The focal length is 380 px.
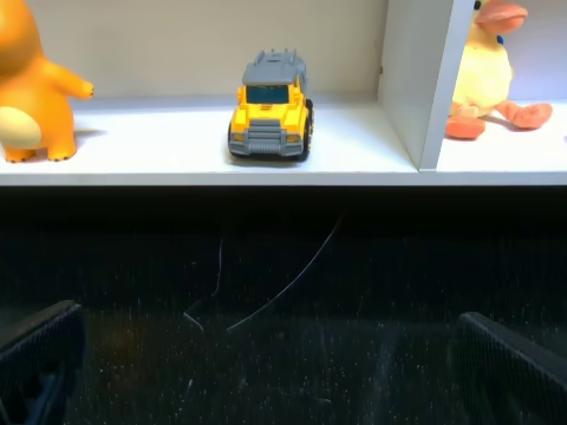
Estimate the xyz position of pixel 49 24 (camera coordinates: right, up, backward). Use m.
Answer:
(-0.268, 0.216, -0.411)

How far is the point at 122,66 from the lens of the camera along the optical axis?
43.9 cm

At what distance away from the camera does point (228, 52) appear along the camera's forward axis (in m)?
0.429

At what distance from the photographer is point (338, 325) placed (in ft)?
0.949

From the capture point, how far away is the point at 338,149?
33.1cm

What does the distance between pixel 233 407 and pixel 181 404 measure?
0.108 feet

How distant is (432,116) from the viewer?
10.78 inches

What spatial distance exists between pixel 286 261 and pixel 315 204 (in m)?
0.100

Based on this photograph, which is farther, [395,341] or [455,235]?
[455,235]

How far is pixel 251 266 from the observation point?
342 millimetres

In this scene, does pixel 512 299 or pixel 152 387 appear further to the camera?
pixel 512 299

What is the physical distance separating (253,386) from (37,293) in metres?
0.208

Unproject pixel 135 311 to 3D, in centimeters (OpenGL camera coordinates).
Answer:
(-11.9, -7.9, -29.7)

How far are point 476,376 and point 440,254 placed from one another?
11.16 inches

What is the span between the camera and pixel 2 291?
0.313 m

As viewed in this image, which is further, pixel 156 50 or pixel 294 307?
pixel 156 50

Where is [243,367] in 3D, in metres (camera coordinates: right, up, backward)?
(-0.027, -0.105, -0.257)

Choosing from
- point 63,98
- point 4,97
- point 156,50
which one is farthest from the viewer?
point 156,50

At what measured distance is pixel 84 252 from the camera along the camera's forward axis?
0.359 metres

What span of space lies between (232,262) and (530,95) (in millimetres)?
369

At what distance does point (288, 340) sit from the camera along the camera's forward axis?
0.277 metres

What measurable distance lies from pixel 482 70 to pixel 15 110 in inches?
15.07

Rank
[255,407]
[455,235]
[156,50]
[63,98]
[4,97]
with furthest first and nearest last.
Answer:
[156,50], [455,235], [63,98], [4,97], [255,407]
